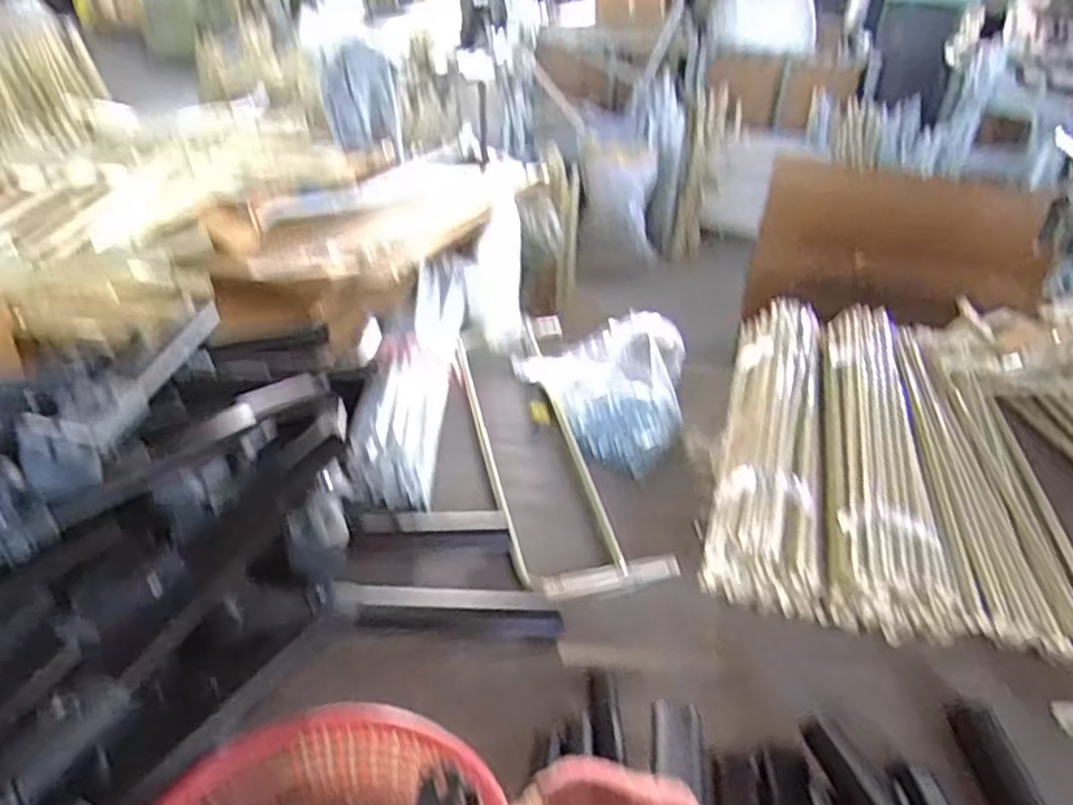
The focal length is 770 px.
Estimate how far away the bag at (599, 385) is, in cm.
123.4
